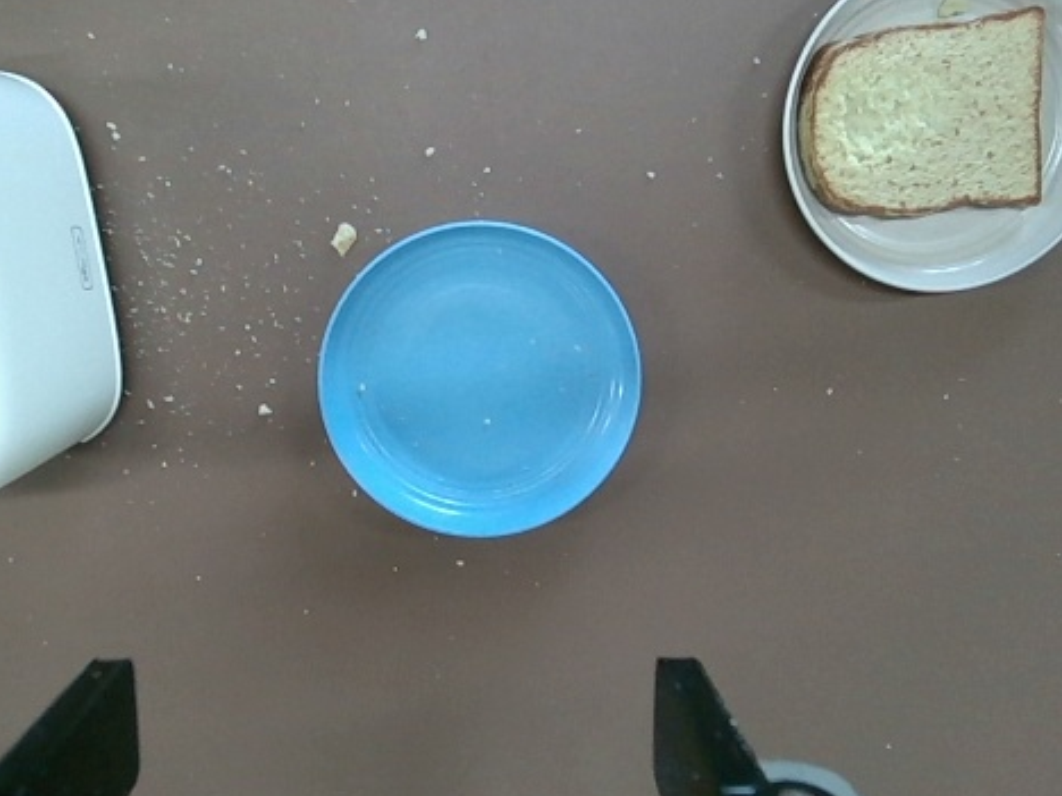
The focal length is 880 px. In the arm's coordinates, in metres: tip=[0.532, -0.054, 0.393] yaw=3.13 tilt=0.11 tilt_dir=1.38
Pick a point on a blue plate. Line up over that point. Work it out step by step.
Blue plate: pixel (479, 348)
Where the gripper would land: (450, 324)
Gap right in the picture ≈ 0.018 m
Gap up in the picture ≈ -0.015 m
Picture right, in the arm's axes = (cos(yaw), sin(yaw)) = (cos(3.13), sin(3.13)) = (-1.000, 0.012)
Picture up, in the arm's axes = (-sin(yaw), cos(yaw)) = (-0.012, -1.000)
Move = gap right · picture right + gap up · picture up = 0.018 · (-1.000, 0.012) + (-0.015) · (-0.012, -1.000) = (-0.018, 0.015) m
New position = tip + move = (0.532, -0.054) + (-0.018, 0.015) = (0.514, -0.039) m
Distance to move = √((-0.018)² + 0.015²) = 0.023 m
Lined up before the move (within 0.02 m)? 0.023 ≥ 0.02, so no
